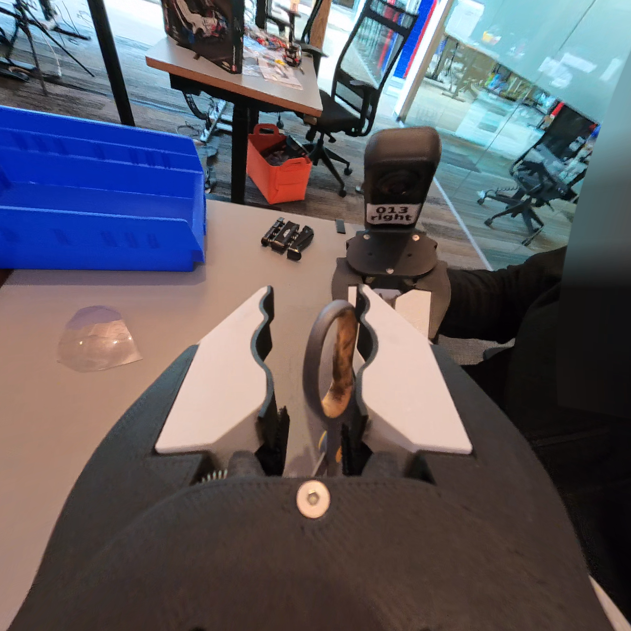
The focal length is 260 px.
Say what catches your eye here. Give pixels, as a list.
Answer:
- grey table [102,427]

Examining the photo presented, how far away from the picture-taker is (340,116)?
1807 mm

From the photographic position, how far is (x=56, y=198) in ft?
1.361

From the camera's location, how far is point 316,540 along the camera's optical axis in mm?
44

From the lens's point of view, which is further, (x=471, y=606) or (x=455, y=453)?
(x=455, y=453)

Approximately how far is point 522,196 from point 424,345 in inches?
146.92

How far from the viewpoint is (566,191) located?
231.9 cm

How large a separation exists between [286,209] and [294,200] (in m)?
0.108

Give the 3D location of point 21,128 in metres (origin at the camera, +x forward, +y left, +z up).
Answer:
(0.371, 0.412, 0.262)

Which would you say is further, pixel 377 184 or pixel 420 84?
pixel 420 84

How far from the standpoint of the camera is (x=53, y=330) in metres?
0.307

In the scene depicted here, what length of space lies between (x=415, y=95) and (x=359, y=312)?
443.5 cm

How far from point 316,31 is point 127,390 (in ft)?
13.027

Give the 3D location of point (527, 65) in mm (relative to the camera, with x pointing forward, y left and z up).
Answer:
(1963, -1571, 1851)

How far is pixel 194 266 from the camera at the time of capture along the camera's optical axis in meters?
0.412

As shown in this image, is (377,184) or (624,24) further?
(624,24)

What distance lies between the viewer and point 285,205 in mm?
1864

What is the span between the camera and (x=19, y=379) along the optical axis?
272mm
